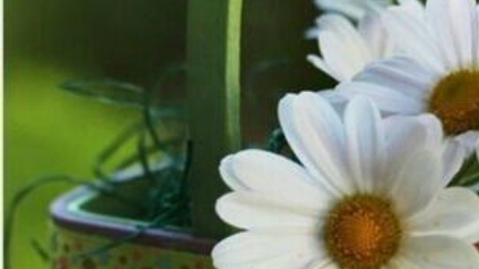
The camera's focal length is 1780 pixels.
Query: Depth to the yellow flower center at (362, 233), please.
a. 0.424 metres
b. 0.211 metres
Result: a. 0.424 metres
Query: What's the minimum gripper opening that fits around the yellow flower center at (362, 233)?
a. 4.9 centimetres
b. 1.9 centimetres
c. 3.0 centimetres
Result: b. 1.9 centimetres
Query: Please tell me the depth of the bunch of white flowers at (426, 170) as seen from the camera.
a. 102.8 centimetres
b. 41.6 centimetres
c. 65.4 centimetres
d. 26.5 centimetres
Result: b. 41.6 centimetres
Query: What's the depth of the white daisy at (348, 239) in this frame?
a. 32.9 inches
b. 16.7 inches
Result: b. 16.7 inches
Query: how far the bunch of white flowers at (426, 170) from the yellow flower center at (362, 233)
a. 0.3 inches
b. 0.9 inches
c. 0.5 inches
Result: b. 0.9 inches
